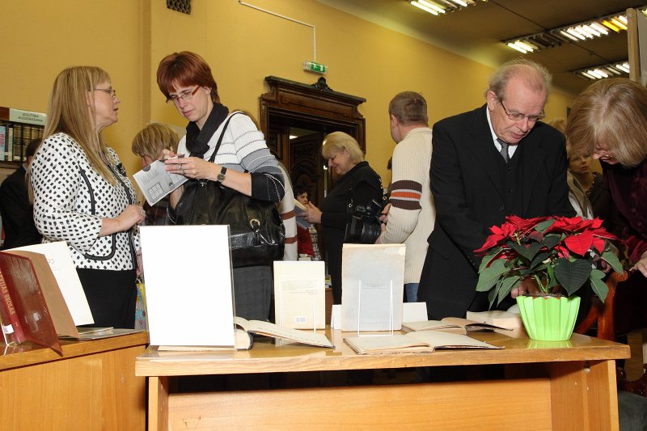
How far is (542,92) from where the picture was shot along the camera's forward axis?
6.42ft

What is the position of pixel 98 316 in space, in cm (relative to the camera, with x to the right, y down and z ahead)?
(-75, 33, 207)

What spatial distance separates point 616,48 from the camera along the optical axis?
8.41 metres

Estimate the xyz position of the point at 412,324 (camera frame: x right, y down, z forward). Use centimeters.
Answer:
(24, 29, 165)

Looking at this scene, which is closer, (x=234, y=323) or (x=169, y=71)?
(x=234, y=323)

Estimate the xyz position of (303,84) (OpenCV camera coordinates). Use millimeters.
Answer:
(-191, -1260, 6012)

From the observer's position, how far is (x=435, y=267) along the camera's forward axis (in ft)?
6.84

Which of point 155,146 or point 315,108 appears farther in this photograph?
point 315,108

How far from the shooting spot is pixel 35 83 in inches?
168

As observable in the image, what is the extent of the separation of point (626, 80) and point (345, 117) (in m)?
4.63

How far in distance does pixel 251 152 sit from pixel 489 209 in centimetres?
82

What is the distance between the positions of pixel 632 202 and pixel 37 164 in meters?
2.00

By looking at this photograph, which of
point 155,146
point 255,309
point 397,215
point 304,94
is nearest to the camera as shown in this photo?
point 255,309

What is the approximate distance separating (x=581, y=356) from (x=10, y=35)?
163 inches

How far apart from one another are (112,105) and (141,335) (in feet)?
3.35

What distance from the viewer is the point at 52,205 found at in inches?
79.0

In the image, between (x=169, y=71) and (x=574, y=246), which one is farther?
(x=169, y=71)

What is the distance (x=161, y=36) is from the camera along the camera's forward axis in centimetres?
481

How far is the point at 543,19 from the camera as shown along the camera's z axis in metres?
7.27

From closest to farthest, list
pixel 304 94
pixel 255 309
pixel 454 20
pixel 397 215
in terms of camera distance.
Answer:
pixel 255 309 < pixel 397 215 < pixel 304 94 < pixel 454 20

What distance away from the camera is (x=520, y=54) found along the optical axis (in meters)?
8.52

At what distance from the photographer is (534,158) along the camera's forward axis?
208cm

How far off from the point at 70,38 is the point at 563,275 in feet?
13.5
